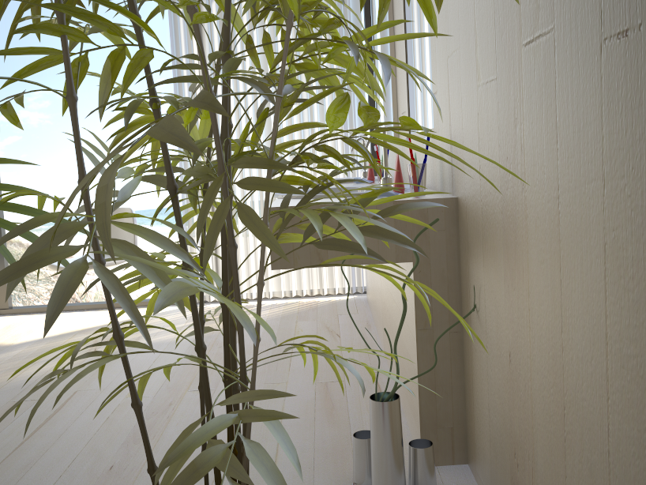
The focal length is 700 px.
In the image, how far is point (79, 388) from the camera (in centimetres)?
298

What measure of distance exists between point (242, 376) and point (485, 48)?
3.30ft

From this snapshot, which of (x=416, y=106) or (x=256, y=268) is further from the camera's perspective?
(x=256, y=268)

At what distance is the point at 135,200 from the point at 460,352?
13.4m

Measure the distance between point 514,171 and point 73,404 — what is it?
2099mm

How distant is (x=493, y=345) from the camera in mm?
1623

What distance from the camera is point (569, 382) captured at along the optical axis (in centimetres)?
111

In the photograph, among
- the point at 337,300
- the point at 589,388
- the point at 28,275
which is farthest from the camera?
the point at 28,275

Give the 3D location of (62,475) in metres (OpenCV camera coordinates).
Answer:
(-0.78, 0.69, 2.14)

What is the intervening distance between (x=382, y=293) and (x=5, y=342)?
2144mm

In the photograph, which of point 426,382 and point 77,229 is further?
point 426,382

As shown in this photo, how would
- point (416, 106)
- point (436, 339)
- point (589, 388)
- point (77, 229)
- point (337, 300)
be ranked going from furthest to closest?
point (337, 300) > point (416, 106) > point (436, 339) > point (589, 388) > point (77, 229)

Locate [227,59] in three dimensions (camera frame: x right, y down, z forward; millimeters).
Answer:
(-115, -220, 840)

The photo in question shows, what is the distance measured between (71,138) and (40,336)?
1108cm

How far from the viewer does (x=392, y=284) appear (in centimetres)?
263

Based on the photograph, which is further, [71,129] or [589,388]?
[71,129]

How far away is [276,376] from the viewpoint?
2.97 m

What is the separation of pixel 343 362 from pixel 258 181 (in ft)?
1.05

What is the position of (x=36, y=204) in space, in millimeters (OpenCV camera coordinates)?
(-5662, -763, 14013)

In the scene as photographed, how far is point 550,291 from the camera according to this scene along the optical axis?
3.86ft

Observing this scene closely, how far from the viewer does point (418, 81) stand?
2575mm

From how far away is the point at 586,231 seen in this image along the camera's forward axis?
996mm

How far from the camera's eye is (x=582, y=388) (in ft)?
3.46
